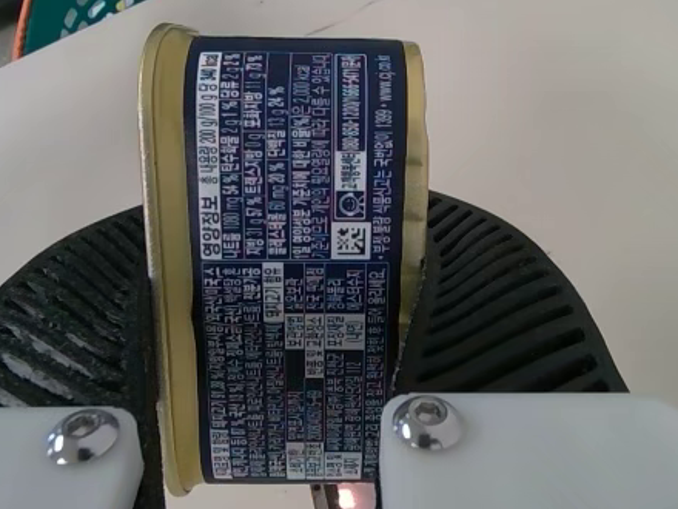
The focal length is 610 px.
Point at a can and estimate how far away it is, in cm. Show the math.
Pixel: (284, 145)
Opposite edges: (278, 39), (301, 480)
Size in the image = √((301 − 278)² + (480 − 39)²) = 442 px
Actual size ≈ 7.6 cm
Distance = focal length × actual size / size in the image = 610 × 7.6 / 442 = 10.5 cm
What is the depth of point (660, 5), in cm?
30.9
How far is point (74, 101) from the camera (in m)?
0.441
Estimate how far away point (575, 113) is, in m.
0.287
